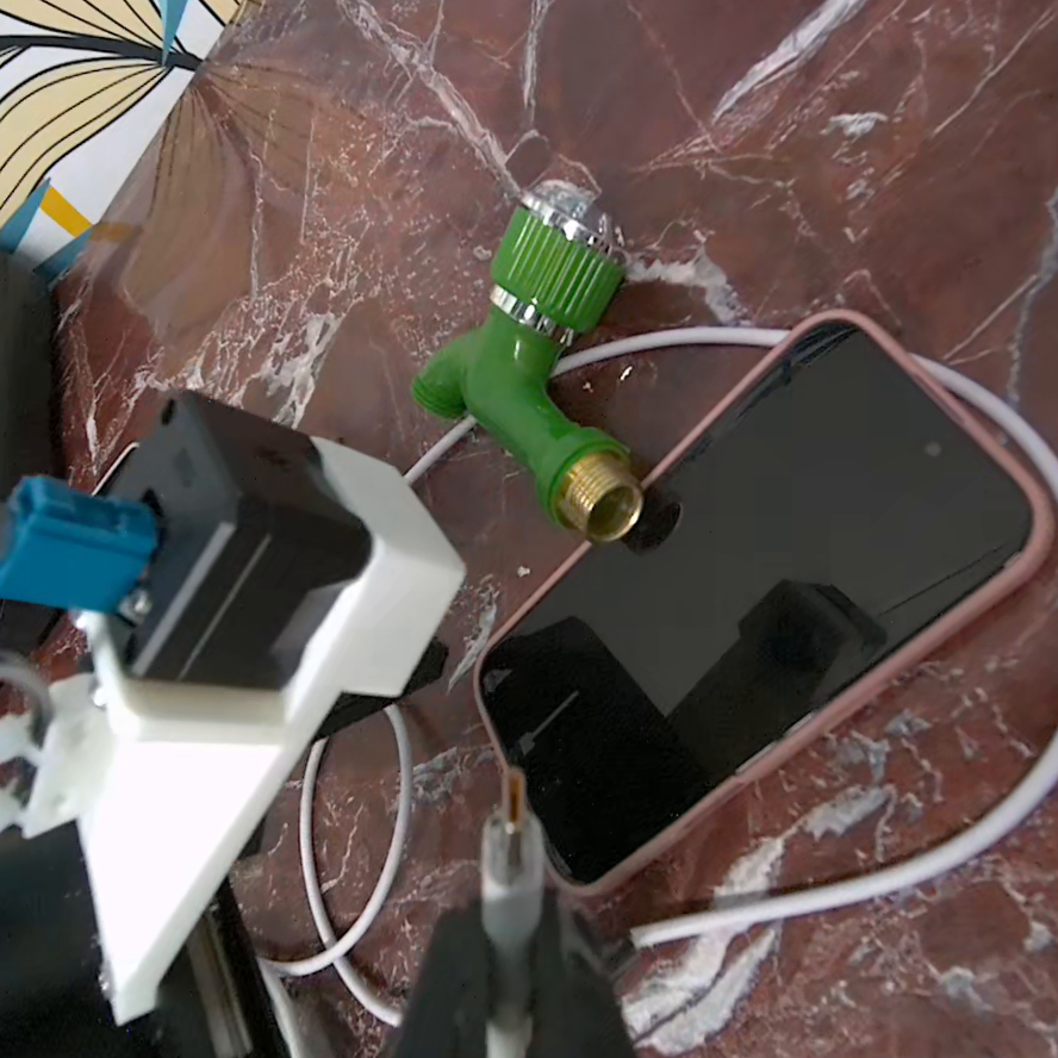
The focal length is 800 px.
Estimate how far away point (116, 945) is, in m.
0.139
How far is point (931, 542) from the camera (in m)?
0.176
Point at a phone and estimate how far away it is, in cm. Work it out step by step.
Position in the image: (839, 526)
Opposite edges: (509, 763), (964, 412)
Size in the image = sqrt((964 - 509)**2 + (763 - 412)**2) = 575 px
Real size ~ 14.7 cm
Distance from the camera = focal length * real size / size in the image = 800 * 14.7 / 575 = 20.5 cm
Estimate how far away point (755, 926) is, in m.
0.193
